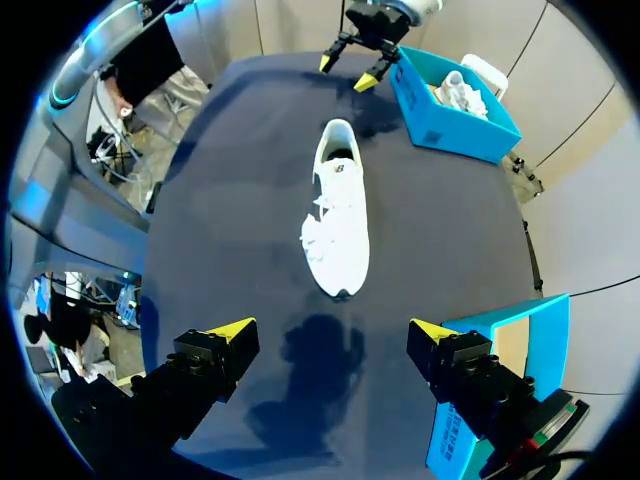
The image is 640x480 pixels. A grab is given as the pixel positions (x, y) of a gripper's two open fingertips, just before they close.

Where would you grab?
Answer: [[311, 205], [368, 204]]

